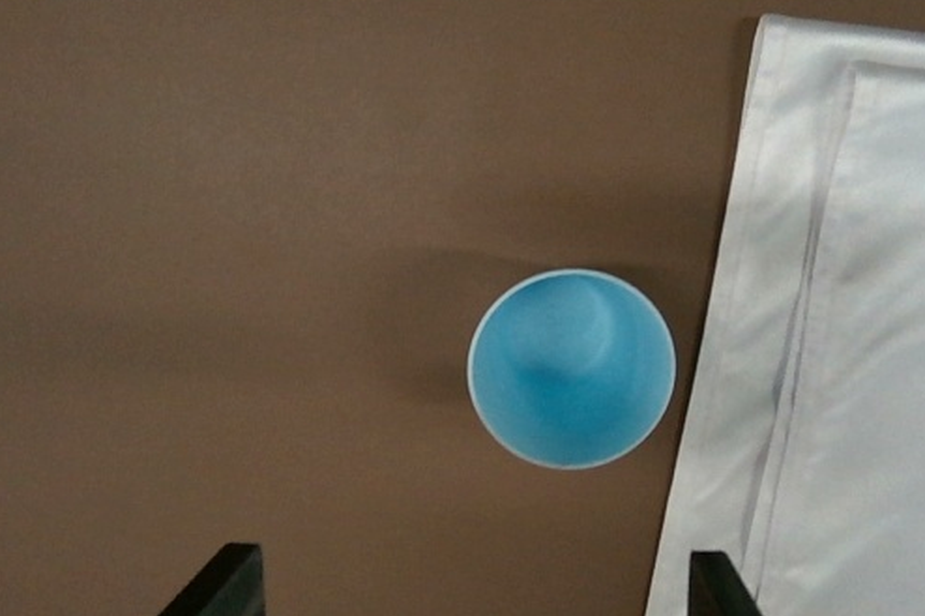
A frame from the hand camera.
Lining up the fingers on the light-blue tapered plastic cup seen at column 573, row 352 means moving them 3 cm to the right and 2 cm up.
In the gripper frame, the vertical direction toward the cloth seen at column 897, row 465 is down.
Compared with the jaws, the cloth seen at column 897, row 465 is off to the right.
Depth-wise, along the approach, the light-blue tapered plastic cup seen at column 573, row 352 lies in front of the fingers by 19 cm.
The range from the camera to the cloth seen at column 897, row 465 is 36 cm.
